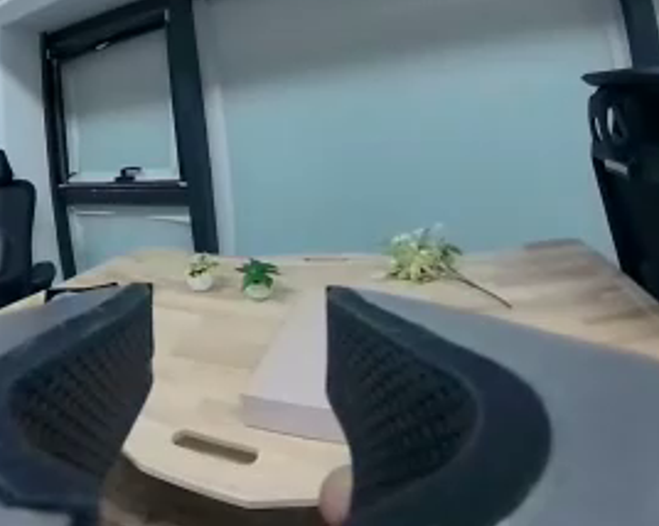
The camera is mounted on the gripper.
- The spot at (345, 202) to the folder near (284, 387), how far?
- 3.2 ft
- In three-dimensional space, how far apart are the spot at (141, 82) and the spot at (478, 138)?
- 4.6 ft
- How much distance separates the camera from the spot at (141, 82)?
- 4.5 ft
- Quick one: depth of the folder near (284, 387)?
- 1.7 ft
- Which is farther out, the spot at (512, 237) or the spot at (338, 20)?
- the spot at (512, 237)
